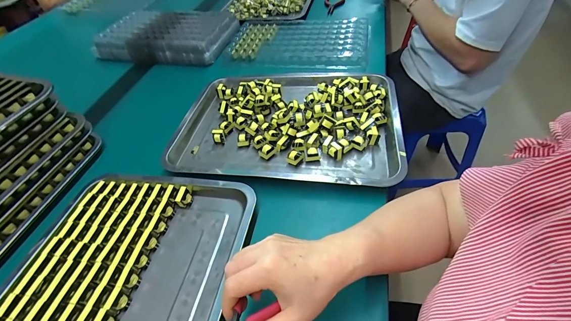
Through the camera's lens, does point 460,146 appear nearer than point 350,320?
No

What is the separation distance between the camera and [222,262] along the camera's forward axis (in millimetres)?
360

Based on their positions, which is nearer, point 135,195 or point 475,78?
point 135,195

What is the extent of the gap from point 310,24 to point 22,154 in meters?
0.673

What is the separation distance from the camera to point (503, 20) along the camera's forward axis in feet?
2.008

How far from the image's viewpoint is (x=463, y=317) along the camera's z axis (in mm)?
275

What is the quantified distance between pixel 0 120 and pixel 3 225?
0.506 feet

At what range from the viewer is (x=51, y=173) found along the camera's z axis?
1.552ft

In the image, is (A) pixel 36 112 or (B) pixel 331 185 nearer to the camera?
(B) pixel 331 185

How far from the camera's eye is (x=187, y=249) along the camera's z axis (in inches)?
14.95

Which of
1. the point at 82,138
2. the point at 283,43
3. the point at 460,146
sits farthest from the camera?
the point at 460,146

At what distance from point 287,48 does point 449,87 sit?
471 millimetres

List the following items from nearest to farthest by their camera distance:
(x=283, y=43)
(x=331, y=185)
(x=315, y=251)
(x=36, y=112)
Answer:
1. (x=315, y=251)
2. (x=331, y=185)
3. (x=36, y=112)
4. (x=283, y=43)

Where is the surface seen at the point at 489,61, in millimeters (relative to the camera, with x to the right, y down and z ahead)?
(496, -241, 689)

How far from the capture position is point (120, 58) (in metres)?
0.754

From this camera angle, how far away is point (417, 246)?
0.309 meters

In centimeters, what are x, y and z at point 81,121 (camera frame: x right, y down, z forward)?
(-36.9, -7.0, 51.3)

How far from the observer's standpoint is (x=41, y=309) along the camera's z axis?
32.9 cm

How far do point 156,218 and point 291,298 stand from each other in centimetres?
24.4

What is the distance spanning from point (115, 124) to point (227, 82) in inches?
17.92

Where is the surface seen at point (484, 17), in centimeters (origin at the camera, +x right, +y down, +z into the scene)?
(42.3, -30.3, 60.2)

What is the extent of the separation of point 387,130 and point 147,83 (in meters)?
0.657

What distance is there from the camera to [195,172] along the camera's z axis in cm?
43.6
